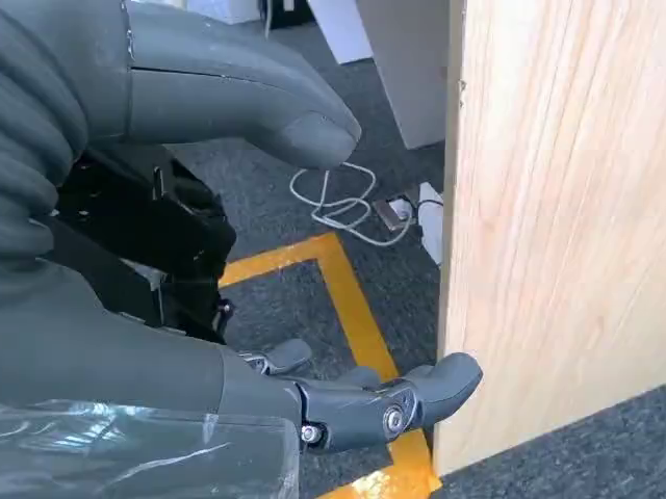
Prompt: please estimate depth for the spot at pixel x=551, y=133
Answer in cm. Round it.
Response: It's roughly 28 cm from the lens.

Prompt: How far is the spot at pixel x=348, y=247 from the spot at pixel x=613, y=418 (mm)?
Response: It comes to 626 mm.

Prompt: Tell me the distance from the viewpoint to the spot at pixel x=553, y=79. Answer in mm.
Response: 251 mm, roughly.

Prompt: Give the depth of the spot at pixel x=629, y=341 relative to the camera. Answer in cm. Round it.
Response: I'd say 55 cm.

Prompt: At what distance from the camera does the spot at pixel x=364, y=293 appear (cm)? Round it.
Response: About 97 cm.

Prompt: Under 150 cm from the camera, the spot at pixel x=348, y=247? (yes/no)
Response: yes

